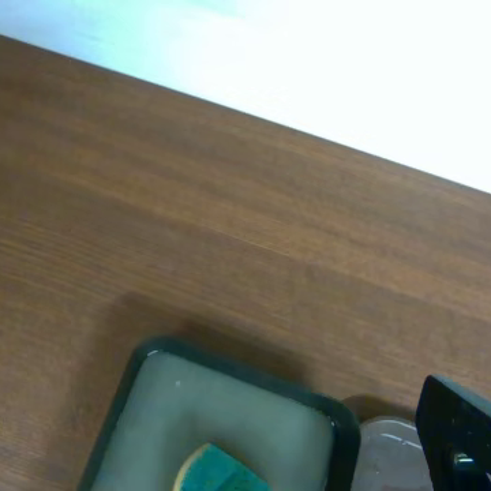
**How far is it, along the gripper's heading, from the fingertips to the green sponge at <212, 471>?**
15.1 centimetres.

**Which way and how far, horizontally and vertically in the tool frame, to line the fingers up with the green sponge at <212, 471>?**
Right 0.7 centimetres, then down 22.3 centimetres.

